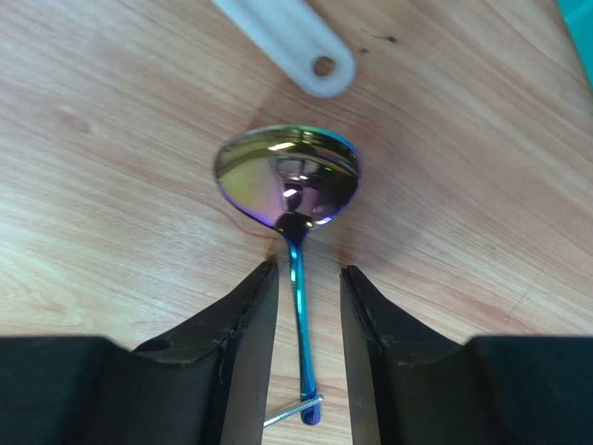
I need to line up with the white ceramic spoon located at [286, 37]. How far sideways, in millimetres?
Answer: Left by 5 millimeters
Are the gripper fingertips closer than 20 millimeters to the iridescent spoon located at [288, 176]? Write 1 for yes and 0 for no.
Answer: 0
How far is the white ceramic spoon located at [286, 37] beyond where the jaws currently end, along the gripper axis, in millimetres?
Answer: 9 millimeters
